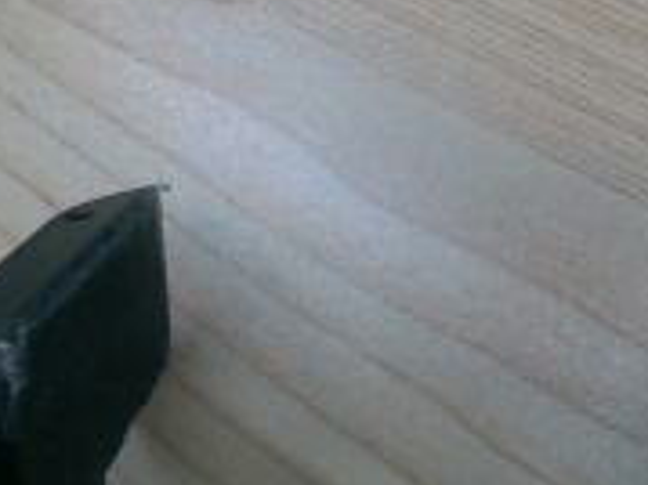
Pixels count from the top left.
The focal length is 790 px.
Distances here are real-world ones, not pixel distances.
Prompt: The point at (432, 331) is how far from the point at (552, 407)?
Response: approx. 1.8 cm

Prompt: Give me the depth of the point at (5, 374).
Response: approx. 6.4 cm

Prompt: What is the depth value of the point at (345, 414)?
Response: approx. 10.2 cm

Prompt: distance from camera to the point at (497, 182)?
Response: approx. 11.3 cm

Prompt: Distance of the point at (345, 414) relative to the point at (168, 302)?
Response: approx. 2.9 cm

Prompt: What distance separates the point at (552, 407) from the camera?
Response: approx. 10.0 cm

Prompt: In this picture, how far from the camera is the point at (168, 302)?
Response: approx. 11.1 cm

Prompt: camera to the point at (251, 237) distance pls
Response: approx. 11.3 cm

